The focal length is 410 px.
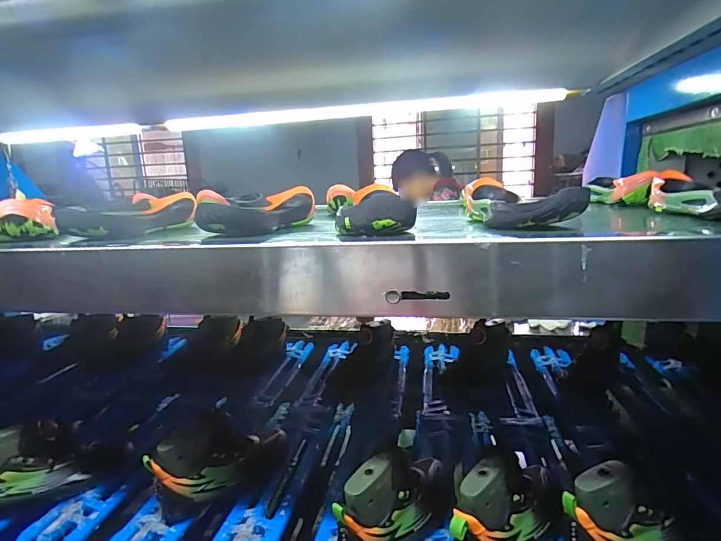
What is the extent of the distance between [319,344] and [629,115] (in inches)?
43.16

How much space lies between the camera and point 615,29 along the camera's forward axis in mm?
789

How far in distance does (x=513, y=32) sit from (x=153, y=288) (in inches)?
30.21

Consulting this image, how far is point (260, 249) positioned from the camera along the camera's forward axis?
44.5 centimetres

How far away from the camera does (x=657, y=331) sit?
3.451ft

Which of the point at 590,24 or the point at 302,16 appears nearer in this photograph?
the point at 302,16

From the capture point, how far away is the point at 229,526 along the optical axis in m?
0.61

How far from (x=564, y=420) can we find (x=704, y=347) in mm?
391

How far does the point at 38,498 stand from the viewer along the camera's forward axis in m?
0.66

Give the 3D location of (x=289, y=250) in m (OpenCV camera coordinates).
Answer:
(-0.076, -0.021, 0.438)

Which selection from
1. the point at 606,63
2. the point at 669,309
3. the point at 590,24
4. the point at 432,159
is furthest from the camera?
the point at 432,159

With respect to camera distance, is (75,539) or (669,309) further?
(75,539)

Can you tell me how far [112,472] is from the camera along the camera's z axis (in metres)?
0.71

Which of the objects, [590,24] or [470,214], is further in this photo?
[590,24]

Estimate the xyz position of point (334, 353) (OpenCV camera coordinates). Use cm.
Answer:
(-7.5, 24.4, 121.0)

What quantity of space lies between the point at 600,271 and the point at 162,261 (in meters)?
0.46

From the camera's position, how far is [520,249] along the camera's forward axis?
1.290ft

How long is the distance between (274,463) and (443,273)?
0.51m

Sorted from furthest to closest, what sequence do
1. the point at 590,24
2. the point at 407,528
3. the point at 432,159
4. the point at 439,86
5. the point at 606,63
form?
the point at 432,159 → the point at 439,86 → the point at 606,63 → the point at 590,24 → the point at 407,528

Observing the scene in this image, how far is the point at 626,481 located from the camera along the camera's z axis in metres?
0.49

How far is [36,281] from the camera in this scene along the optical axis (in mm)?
518

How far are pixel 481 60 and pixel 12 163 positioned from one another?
1.64 meters

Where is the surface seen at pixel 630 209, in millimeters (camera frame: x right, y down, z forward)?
(496, -112, 753)
